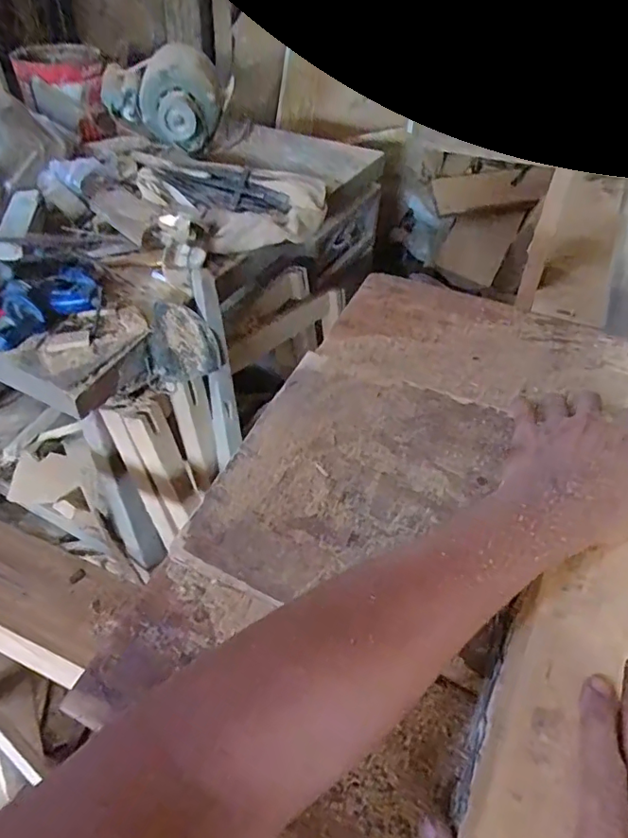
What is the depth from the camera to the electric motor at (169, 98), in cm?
111.0
